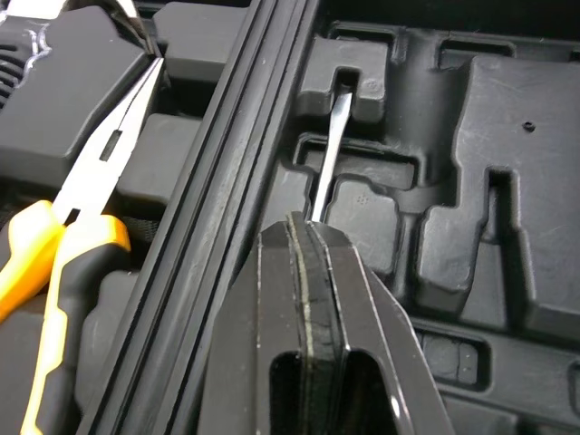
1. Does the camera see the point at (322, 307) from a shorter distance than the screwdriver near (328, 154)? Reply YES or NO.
YES.
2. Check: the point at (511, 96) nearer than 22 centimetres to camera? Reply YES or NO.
YES.
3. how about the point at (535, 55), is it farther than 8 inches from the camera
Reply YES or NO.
NO.
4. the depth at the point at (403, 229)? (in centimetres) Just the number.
10.8
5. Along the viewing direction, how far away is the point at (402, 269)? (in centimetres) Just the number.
10.5
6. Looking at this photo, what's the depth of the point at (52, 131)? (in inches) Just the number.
4.8
